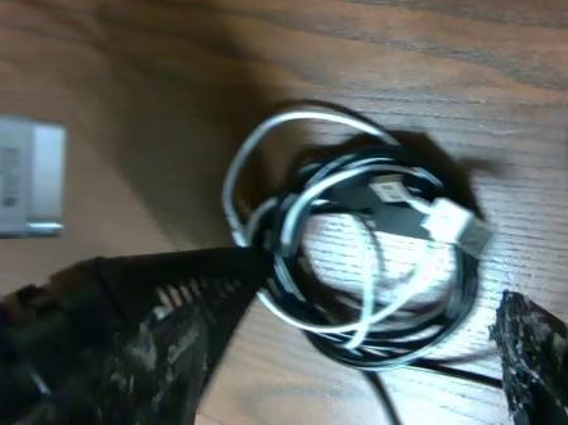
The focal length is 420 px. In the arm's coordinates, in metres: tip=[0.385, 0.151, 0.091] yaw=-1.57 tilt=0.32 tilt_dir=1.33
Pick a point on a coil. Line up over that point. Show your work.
Coil: at (357, 240)
Spot straight below the gripper: (410, 200)
Error right in the image ~ -0.026 m
Error up in the image ~ -0.027 m
Image right, in the arm's axes = (cos(yaw), sin(yaw)) = (cos(-1.57), sin(-1.57)) = (0.001, -1.000)
Image up, in the arm's axes = (-sin(yaw), cos(yaw)) = (1.000, 0.001)
Move = error right * image right + error up * image up = -0.026 * (0.001, -1.000) + (-0.027) * (1.000, 0.001) = (-0.027, 0.026) m
Goal = tip + move = (0.385, 0.151) + (-0.027, 0.026) = (0.358, 0.177) m
Length of the move = sqrt((-0.027)**2 + 0.026**2) = 0.037 m
Lined up before moving (within 0.02 m)? 0.037 >= 0.02, so no
